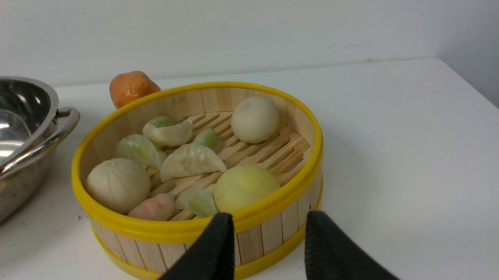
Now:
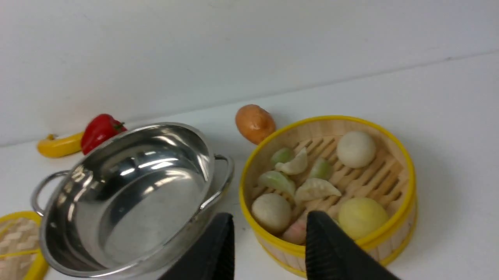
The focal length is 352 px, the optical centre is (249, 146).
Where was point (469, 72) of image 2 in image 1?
[391, 72]
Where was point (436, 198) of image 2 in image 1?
[351, 190]
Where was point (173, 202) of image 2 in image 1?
out of view
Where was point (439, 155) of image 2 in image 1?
[356, 144]
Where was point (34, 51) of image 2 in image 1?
out of view
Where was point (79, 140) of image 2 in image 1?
out of view
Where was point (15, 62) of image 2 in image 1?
out of view
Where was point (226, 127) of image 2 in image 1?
[103, 104]
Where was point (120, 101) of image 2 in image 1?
out of view
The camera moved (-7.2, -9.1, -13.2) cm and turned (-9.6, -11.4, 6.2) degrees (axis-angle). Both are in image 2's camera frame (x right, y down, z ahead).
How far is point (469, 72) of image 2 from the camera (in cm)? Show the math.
Same point in image 1: (391, 72)
Lens distortion: small
Without the rotation = (391, 72) rotated by (9.6, 11.4, -6.2) degrees = (478, -27)
Disparity in y = -27 - 72 = -99 px
Pixels from centre = -27 - 146 = -173 px
Depth = (focal length * move down - pixels from centre * move ahead) / disparity = (352 * (-9.1) - (-173) * (-13.2)) / (-99) = (-3203.2 - 2283.6) / (-99) = -5486.8 / (-99) = 55.4 cm
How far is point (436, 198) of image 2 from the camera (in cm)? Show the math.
Same point in image 1: (351, 190)
Lens distortion: small
Without the rotation = (351, 190) rotated by (9.6, 11.4, -6.2) degrees = (433, 116)
Disparity in y = 116 - 198 = -82 px
Pixels from centre = 116 - 146 = -30 px
Depth = (focal length * move down - pixels from centre * move ahead) / disparity = (352 * (-9.1) - (-30) * (-13.2)) / (-82) = (-3203.2 - 396) / (-82) = -3599.2 / (-82) = 43.9 cm
